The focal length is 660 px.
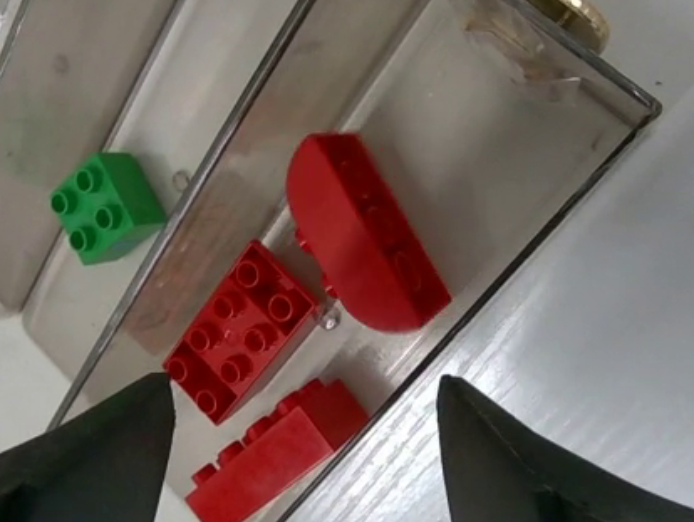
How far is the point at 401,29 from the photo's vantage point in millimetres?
211

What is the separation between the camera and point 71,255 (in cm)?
28.0

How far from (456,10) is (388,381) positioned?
12.0 centimetres

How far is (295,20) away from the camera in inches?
8.89

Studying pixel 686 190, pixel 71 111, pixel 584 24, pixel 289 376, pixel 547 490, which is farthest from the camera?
pixel 71 111

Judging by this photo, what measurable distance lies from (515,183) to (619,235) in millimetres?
33

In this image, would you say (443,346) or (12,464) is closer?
(12,464)

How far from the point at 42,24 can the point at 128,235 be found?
0.102 meters

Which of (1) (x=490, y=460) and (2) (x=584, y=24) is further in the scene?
(2) (x=584, y=24)

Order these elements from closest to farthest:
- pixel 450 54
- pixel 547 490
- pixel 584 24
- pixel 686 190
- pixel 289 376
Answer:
pixel 547 490 < pixel 584 24 < pixel 686 190 < pixel 450 54 < pixel 289 376

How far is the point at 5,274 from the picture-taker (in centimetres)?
29.7

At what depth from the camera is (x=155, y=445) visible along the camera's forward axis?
13.1 centimetres

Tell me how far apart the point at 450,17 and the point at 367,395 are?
12.5cm

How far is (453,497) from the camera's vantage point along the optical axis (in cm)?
12.9

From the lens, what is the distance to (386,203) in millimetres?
207

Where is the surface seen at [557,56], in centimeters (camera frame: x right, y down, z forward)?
(5.0, -4.8, 16.1)

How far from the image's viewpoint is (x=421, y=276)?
200 millimetres

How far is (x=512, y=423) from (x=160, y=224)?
0.581 feet

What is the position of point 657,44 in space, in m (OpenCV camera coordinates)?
(0.084, -0.058, 0.184)

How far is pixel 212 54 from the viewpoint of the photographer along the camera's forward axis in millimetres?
240

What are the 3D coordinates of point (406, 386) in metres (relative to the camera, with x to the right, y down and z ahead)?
(0.020, 0.043, 0.223)

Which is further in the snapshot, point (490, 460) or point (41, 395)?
point (41, 395)

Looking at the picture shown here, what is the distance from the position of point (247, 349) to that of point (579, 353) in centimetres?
10.6
